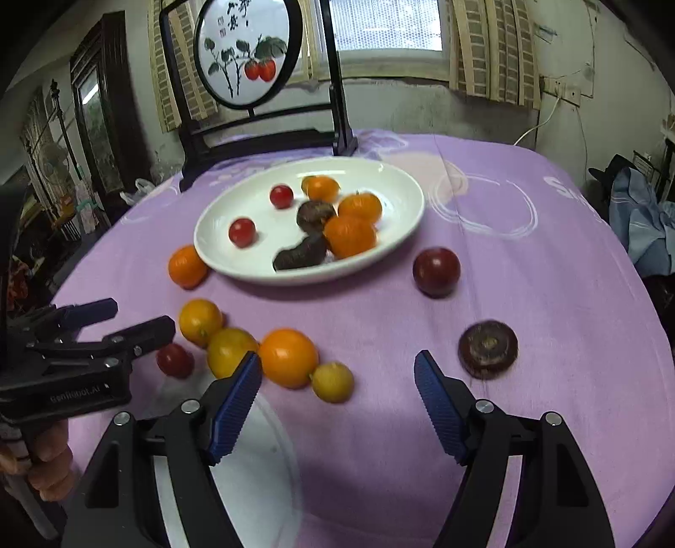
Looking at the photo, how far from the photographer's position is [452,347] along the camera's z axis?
0.17 meters

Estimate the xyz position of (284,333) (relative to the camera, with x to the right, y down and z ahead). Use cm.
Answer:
(-3.4, 2.9, 15.8)

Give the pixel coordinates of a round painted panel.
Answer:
[249, 55]

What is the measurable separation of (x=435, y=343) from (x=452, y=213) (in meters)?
0.16

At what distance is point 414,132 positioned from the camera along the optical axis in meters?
0.88

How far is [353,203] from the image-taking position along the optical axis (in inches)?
9.27

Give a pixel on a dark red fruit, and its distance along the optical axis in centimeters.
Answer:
(436, 271), 18.4 centimeters

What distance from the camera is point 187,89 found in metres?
0.76

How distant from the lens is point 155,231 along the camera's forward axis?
0.34 metres

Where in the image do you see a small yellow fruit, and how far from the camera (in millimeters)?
[333, 381], 141 millimeters

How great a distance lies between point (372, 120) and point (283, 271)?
38.32 inches

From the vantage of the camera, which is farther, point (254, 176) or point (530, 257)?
point (254, 176)

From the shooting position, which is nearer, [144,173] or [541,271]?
[541,271]

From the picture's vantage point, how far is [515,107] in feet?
2.10

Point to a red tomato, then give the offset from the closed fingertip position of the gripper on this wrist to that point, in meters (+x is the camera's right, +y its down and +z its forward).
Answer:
(175, 360), offset (-0.124, 0.018, 0.033)

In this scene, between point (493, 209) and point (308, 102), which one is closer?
point (493, 209)

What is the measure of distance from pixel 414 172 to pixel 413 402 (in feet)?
1.02

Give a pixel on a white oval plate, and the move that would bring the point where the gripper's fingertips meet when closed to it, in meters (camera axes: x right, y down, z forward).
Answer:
[220, 249], offset (-0.130, -0.078, 0.129)

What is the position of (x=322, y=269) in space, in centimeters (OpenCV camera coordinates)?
(-1.2, -1.3, 18.4)

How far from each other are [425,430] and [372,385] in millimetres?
46

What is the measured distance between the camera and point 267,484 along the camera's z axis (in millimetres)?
118

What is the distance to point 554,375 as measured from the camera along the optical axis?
0.432 feet
